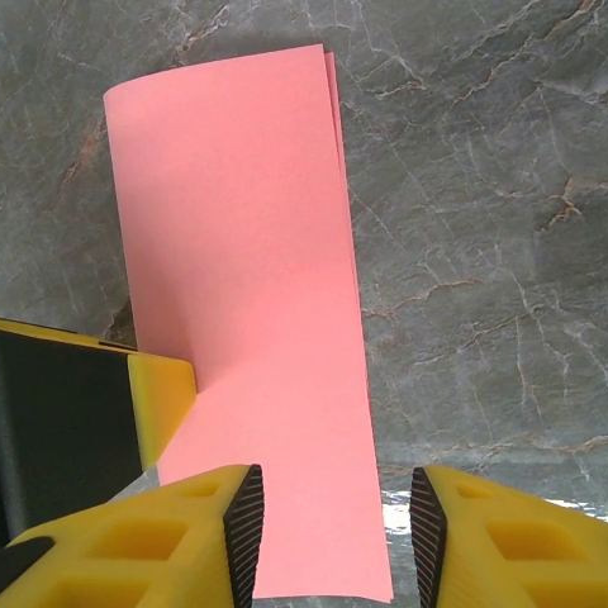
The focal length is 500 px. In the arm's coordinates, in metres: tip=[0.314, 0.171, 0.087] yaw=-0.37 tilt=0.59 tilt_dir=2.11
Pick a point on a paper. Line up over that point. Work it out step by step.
Paper: pixel (227, 155)
Going straight down, the gripper lands at: (443, 388)
Offset right in the picture ≈ -0.075 m
Offset up in the picture ≈ 0.077 m
Picture right, in the arm's axes = (cos(yaw), sin(yaw)) = (cos(-0.37), sin(-0.37)) = (0.932, -0.362)
Picture up, in the arm's axes = (-sin(yaw), cos(yaw)) = (0.362, 0.932)
Move = offset right × picture right + offset up × picture up = -0.075 × (0.932, -0.362) + 0.077 × (0.362, 0.932) = (-0.042, 0.099) m
Goal = tip + move = (0.314, 0.171) + (-0.042, 0.099) = (0.272, 0.270) m
Length of the move = √((-0.042)² + 0.099²) = 0.108 m
Lined up before moving (within 0.02 m)? 0.108 ≥ 0.02, so no
